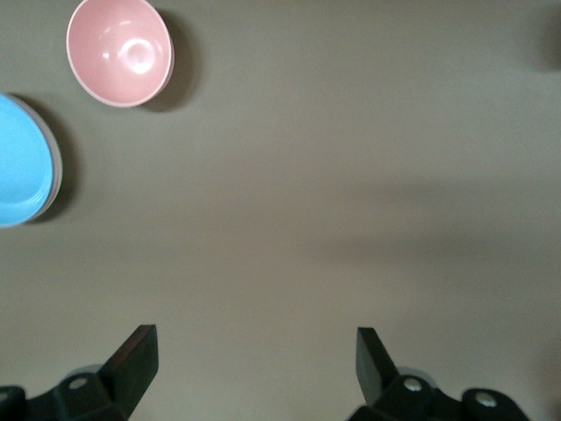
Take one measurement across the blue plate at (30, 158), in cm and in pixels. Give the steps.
Physical size ≈ 15.9 cm
Opposite edges: (30, 109), (30, 218)
Apparent size = 218 - 109 = 109 px
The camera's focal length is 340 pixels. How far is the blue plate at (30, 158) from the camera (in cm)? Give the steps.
Depth = focal length × physical size / apparent size = 340 × 15.9 / 109 = 49.6 cm
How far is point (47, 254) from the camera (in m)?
0.558
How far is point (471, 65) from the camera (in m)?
0.445
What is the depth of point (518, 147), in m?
0.466
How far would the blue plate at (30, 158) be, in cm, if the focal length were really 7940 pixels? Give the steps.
Depth = focal length × physical size / apparent size = 7940 × 15.9 / 109 = 1158.2 cm
